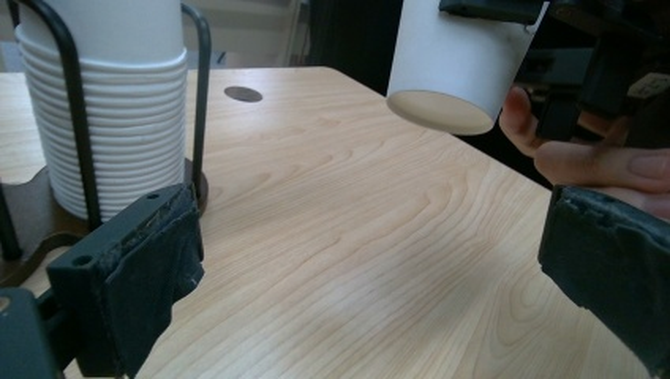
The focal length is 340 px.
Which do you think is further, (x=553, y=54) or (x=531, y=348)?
(x=531, y=348)

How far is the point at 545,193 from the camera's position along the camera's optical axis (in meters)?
0.454

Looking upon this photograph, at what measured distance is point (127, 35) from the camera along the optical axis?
15.5 centimetres

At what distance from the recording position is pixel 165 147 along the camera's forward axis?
0.201 metres

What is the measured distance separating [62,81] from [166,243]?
0.135 meters

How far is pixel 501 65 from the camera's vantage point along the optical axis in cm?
15.1

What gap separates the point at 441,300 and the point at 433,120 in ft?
0.443

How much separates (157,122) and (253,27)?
1.777 meters

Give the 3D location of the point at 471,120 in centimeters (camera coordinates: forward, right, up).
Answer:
(16.7, 6.6, 3.4)

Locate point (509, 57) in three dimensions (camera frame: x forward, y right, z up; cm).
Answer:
(15.2, 7.8, 5.9)

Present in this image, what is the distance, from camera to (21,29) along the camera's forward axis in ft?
0.507

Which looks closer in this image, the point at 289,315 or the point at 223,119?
the point at 289,315

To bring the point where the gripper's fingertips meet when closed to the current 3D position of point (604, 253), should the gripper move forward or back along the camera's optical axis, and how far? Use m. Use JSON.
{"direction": "back", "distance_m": 0.041}

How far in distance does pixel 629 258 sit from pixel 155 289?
3.69 inches

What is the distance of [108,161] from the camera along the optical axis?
182 mm

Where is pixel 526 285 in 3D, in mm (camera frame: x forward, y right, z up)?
(286, 161, -80)

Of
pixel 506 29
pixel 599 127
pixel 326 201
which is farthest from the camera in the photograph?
pixel 326 201

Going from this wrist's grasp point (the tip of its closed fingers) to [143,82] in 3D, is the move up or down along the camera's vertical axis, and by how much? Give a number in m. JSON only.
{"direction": "up", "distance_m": 0.055}

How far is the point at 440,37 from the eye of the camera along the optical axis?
150mm

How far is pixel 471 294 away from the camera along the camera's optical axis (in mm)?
259

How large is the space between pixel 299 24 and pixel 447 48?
1.964 metres

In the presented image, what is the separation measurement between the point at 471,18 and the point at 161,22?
5.66 inches

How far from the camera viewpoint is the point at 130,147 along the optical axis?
0.184m

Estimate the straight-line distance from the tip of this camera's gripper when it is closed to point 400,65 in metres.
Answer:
0.084

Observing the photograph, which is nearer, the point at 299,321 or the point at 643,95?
the point at 643,95

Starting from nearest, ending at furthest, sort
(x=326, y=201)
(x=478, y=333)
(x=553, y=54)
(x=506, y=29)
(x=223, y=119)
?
(x=506, y=29) < (x=553, y=54) < (x=478, y=333) < (x=326, y=201) < (x=223, y=119)

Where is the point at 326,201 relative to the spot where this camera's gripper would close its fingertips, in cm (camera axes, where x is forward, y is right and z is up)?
(19.4, -1.8, -0.8)
